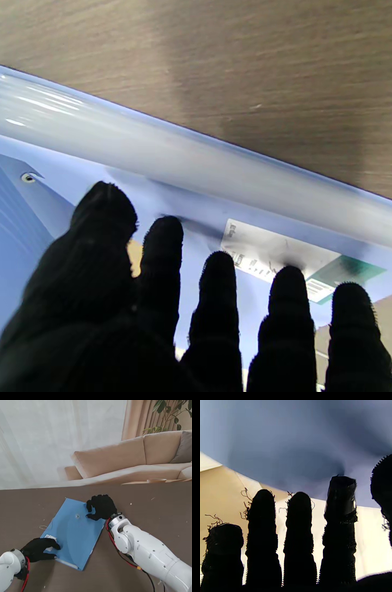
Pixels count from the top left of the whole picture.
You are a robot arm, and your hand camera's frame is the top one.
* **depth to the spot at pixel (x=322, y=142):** 0.120 m
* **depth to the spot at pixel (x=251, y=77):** 0.113 m
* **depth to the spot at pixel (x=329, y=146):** 0.121 m
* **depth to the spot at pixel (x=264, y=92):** 0.115 m
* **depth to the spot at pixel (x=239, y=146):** 0.137 m
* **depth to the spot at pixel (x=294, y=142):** 0.126 m
